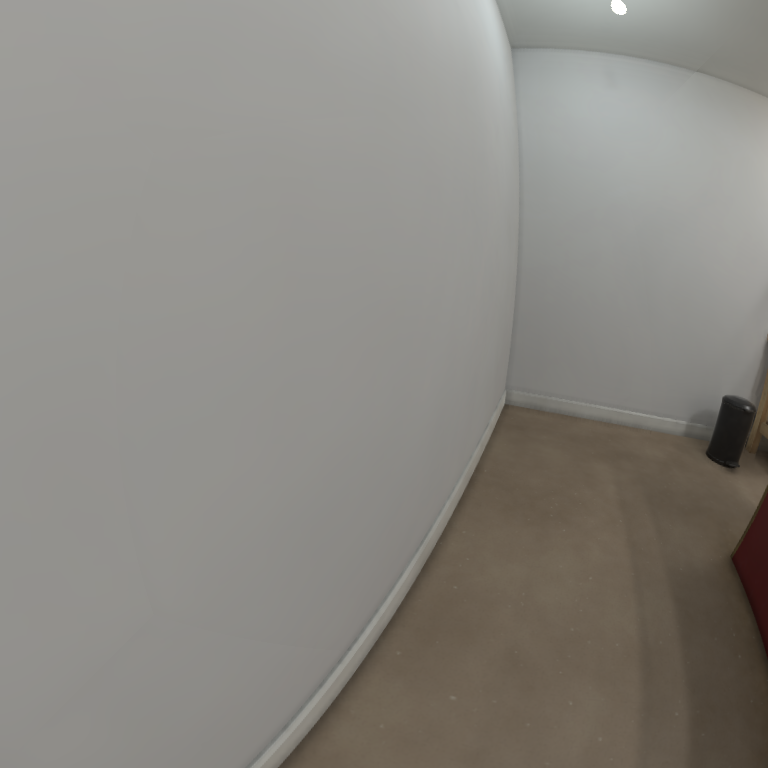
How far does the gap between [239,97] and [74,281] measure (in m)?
0.171

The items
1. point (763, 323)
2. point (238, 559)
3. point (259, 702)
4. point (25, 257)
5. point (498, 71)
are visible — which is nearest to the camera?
point (25, 257)

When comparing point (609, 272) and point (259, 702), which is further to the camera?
point (609, 272)

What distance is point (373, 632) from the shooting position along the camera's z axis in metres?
0.588

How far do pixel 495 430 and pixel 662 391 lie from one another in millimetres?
1191

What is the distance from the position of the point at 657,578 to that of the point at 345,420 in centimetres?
107.9

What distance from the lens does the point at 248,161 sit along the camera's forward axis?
197mm

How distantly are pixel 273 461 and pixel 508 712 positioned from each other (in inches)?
27.23

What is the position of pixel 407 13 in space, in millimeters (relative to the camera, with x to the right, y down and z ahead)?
(38, -602, 316)

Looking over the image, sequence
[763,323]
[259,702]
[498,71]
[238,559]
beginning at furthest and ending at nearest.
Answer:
[763,323]
[498,71]
[259,702]
[238,559]

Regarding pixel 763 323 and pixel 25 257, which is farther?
pixel 763 323

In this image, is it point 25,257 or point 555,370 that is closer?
point 25,257

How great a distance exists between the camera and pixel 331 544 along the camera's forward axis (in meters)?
0.403

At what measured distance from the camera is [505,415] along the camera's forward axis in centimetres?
198.4

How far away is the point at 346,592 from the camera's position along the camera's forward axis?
468 mm

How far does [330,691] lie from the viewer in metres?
0.443

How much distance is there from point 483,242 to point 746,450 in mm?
2375

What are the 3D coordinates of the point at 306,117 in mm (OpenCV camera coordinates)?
(-69, -236, 232)

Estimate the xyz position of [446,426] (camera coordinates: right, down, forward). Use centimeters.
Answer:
(15.5, 10.6, 83.4)

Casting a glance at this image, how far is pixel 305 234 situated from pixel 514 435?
1.677m

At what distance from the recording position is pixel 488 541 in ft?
3.131

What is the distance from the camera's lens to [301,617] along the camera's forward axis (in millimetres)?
358

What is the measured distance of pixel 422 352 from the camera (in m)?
0.586
